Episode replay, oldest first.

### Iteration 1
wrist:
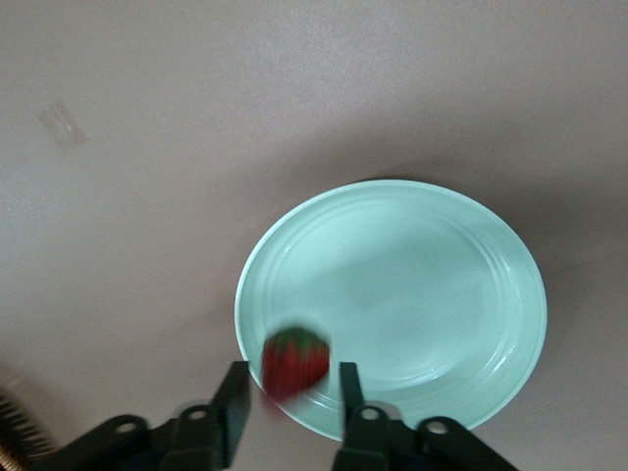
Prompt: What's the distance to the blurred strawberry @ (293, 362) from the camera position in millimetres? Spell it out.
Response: Two hundred thirty millimetres.


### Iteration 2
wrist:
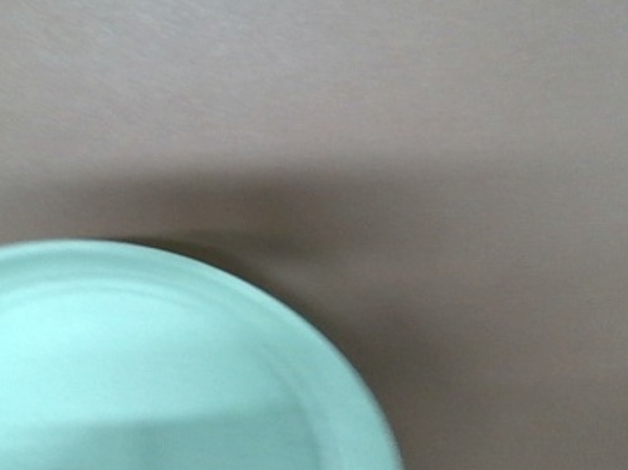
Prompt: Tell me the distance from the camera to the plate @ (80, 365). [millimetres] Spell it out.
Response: Two hundred ten millimetres.


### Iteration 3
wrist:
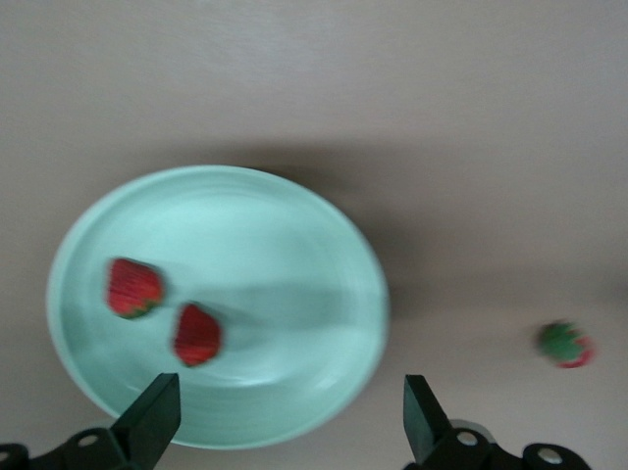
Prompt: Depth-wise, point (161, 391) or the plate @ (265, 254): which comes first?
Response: Point (161, 391).

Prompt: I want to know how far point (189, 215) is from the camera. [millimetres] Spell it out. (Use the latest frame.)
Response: Two hundred twenty-nine millimetres.

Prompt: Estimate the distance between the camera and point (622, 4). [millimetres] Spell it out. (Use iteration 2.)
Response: Two hundred nineteen millimetres.


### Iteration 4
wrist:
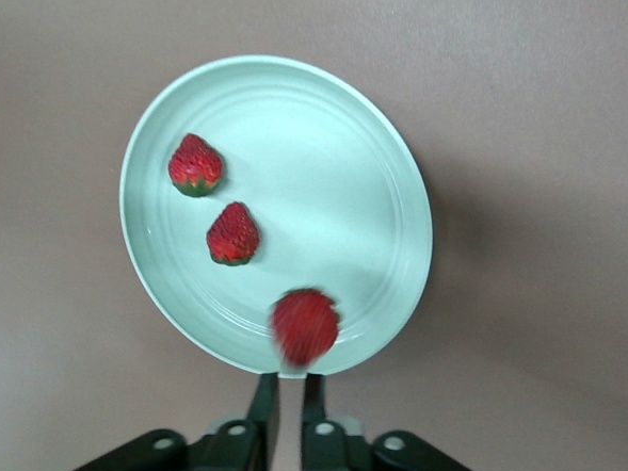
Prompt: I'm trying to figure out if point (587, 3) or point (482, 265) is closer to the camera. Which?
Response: Point (587, 3).

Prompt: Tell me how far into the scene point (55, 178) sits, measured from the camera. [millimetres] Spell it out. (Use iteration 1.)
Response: Two hundred sixty-three millimetres.

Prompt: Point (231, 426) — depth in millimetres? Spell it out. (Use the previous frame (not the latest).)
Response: Two hundred seventy-two millimetres.

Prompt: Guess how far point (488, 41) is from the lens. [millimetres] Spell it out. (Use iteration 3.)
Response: Two hundred eighteen millimetres.

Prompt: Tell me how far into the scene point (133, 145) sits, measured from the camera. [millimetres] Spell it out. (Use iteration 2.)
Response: Two hundred six millimetres.

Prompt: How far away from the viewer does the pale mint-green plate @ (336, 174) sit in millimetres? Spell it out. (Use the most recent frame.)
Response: Two hundred forty-six millimetres.

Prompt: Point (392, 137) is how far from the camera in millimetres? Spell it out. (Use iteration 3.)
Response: Two hundred thirty-one millimetres.

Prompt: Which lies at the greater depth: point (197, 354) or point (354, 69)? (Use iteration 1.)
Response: Point (197, 354).

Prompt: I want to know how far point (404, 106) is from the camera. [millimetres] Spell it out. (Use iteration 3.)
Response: Two hundred twenty-six millimetres.

